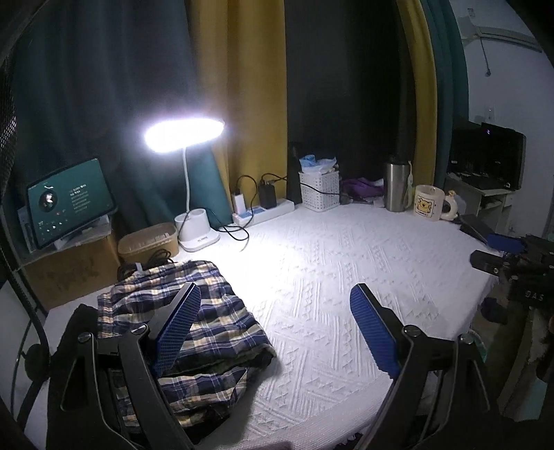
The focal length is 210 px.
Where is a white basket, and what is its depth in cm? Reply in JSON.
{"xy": [318, 202], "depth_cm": 62.9}
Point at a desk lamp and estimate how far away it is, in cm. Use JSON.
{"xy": [166, 136], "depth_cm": 33.0}
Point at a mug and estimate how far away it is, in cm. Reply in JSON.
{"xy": [429, 197], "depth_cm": 47.1}
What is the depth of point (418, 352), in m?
0.053
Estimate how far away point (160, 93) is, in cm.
35.7
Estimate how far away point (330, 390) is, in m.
0.194
